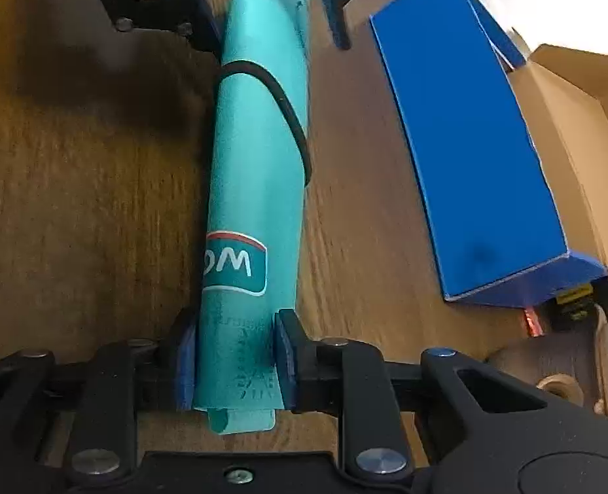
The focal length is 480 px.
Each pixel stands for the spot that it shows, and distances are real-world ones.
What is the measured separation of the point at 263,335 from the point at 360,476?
2.84 inches

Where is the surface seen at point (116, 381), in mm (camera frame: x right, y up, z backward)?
(-32, -24, -78)

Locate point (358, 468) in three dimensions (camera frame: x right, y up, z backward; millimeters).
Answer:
(8, -29, -60)

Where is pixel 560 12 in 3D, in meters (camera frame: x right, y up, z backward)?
(0.480, 0.404, -0.719)

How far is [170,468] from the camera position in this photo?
0.06 meters

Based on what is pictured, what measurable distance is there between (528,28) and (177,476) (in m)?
0.93

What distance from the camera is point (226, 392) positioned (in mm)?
119

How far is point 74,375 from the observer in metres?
0.08

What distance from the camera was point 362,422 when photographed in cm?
7.2

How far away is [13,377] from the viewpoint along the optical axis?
7.5cm

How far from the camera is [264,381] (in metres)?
0.12

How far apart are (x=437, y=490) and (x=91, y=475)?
44 millimetres

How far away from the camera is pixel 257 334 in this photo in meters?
0.13

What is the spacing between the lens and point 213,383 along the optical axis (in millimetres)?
119

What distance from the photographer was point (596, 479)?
0.05 metres
